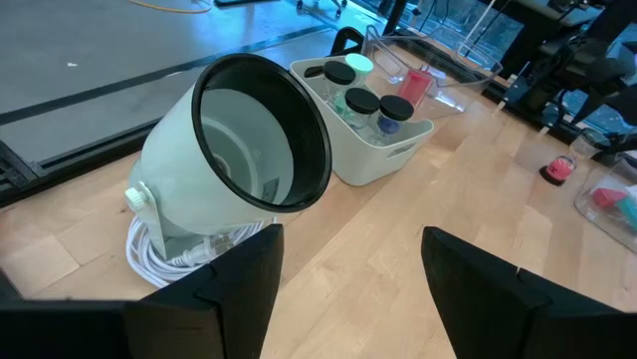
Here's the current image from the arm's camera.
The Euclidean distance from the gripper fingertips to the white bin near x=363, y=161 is 295 mm.
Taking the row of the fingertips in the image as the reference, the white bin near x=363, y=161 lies above it.
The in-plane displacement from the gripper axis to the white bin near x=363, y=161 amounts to 41 mm to the right and 56 mm down.
